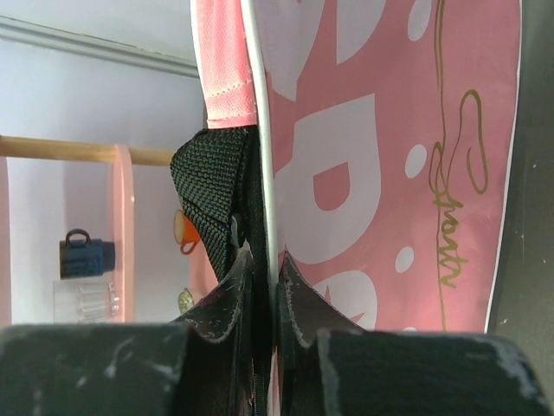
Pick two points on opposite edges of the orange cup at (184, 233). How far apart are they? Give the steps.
True span: about 7.7 cm
Endpoints: (175, 213), (193, 250)
Span in the image = sqrt((193 - 175)^2 + (250 - 213)^2) = 41 px
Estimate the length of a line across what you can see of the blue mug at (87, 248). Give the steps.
True span: about 7.3 cm
Endpoints: (87, 232), (87, 276)
Span in the image = 276 - 232 = 44 px
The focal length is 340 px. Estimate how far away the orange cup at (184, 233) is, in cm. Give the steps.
Distance from the camera = focal length * true span / span in the image = 340 * 7.7 / 41 = 63.9 cm
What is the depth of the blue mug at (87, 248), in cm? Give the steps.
Distance from the camera = focal length * true span / span in the image = 340 * 7.3 / 44 = 56.4 cm
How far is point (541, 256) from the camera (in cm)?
23.1
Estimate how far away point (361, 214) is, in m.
0.205
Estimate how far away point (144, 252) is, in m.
0.754
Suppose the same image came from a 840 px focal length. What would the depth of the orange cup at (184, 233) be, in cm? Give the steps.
Distance from the camera = focal length * true span / span in the image = 840 * 7.7 / 41 = 157.8 cm
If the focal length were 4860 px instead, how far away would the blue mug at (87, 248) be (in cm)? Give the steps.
Distance from the camera = focal length * true span / span in the image = 4860 * 7.3 / 44 = 806.3 cm
